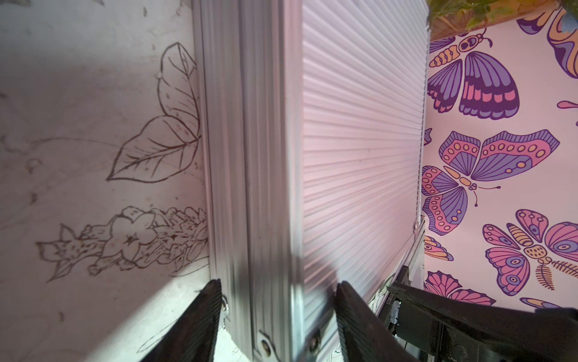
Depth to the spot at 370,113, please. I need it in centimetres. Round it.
Around 11 centimetres
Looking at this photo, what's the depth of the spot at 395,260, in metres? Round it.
Around 0.17 metres
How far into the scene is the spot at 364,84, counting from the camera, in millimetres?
Around 97 millimetres
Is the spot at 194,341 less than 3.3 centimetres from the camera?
Nope
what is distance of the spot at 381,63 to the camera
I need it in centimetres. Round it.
Around 11 centimetres
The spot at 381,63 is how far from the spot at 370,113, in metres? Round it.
Around 0.03 metres
